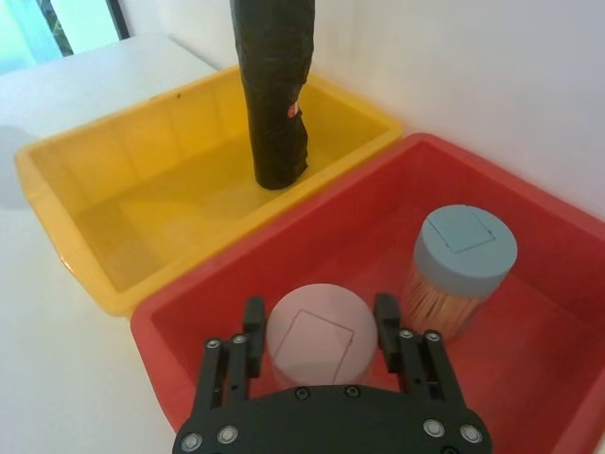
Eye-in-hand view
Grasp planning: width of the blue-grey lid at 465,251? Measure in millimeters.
Best guess: 46 millimeters.
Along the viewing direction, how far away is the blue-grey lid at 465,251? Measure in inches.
The camera is 7.4 inches from the blue-grey lid at 465,251.
